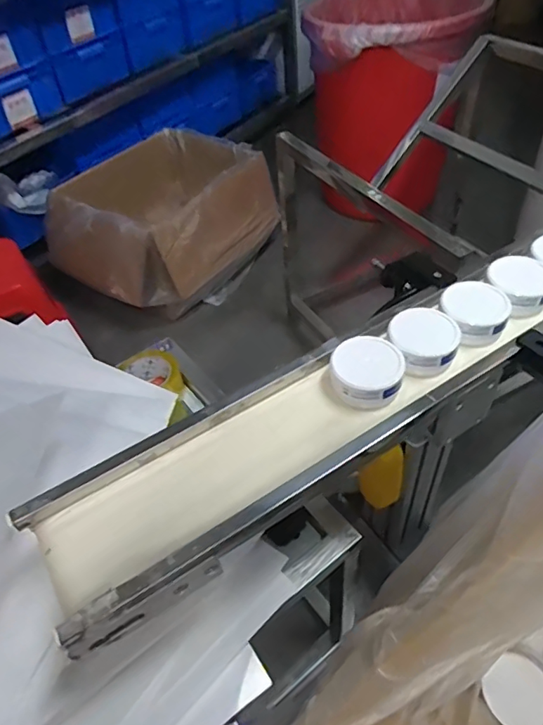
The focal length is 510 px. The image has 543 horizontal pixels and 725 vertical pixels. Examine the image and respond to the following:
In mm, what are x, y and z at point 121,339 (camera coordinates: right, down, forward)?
(-447, -67, 1531)

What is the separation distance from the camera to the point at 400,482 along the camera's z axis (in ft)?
2.37

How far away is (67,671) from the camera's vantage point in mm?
489

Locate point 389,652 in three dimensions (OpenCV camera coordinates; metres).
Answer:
(0.080, 0.196, 0.347)

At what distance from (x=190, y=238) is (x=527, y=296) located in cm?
100.9

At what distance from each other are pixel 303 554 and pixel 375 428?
0.24 m

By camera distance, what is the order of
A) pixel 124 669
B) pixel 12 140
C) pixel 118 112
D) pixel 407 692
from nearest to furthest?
1. pixel 407 692
2. pixel 124 669
3. pixel 12 140
4. pixel 118 112

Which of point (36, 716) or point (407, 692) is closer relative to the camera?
point (407, 692)

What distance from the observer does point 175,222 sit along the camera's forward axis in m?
1.35

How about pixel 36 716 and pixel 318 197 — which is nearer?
pixel 36 716

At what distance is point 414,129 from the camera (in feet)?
4.34

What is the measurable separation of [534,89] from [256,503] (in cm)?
140.6

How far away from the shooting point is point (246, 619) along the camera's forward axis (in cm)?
55.9

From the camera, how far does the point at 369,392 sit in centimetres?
51.9

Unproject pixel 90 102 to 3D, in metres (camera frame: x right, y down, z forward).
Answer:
(-0.563, -0.807, 1.591)

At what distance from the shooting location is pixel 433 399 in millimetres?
512

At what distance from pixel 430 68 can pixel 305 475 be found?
1.38 meters

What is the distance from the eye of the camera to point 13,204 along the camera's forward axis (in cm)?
163.4

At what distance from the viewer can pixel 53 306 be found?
1343mm

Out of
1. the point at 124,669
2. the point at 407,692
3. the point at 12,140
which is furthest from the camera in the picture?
the point at 12,140

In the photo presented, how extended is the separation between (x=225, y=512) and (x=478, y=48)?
1251 mm

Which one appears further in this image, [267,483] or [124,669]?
[124,669]

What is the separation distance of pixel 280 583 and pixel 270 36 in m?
2.17
